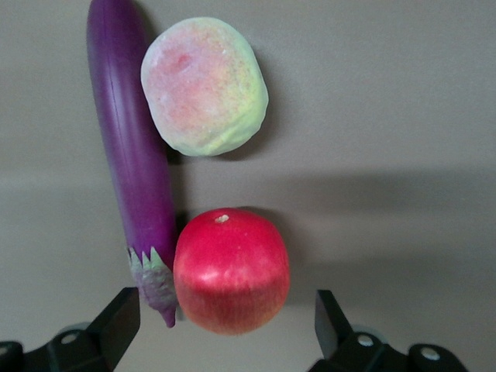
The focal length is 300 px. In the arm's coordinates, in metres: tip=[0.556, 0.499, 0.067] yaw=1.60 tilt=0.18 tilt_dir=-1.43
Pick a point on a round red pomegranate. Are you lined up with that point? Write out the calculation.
Round red pomegranate: pixel (231, 265)
Going straight down, the gripper lands at: (230, 296)
Gap right in the image ≈ 0.001 m
Gap up in the image ≈ 0.018 m
Image right, in the arm's axes = (cos(yaw), sin(yaw)) = (cos(1.60), sin(1.60)) = (-0.029, 1.000)
Image up, in the arm's axes = (-sin(yaw), cos(yaw)) = (-1.000, -0.029)
Move = gap right × image right + gap up × image up = 0.001 × (-0.029, 1.000) + 0.018 × (-1.000, -0.029) = (-0.018, 0.000) m
New position = tip + move = (0.556, 0.499) + (-0.018, 0.000) = (0.538, 0.499) m
Distance to move = √((-0.018)² + 0.000²) = 0.018 m
Lined up (within 0.02 m)? 0.018 < 0.02, so yes
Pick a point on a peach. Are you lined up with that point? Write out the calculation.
Peach: pixel (205, 89)
Going straight down, the gripper lands at: (230, 296)
Gap right in the image ≈ -0.011 m
Gap up in the image ≈ 0.110 m
Image right, in the arm's axes = (cos(yaw), sin(yaw)) = (cos(1.60), sin(1.60)) = (-0.029, 1.000)
Image up, in the arm's axes = (-sin(yaw), cos(yaw)) = (-1.000, -0.029)
Move = gap right × image right + gap up × image up = -0.011 × (-0.029, 1.000) + 0.110 × (-1.000, -0.029) = (-0.110, -0.014) m
New position = tip + move = (0.556, 0.499) + (-0.110, -0.014) = (0.446, 0.485) m
Distance to move = √((-0.110)² + (-0.014)²) = 0.111 m
Lined up (within 0.02 m)? 0.111 ≥ 0.02, so no
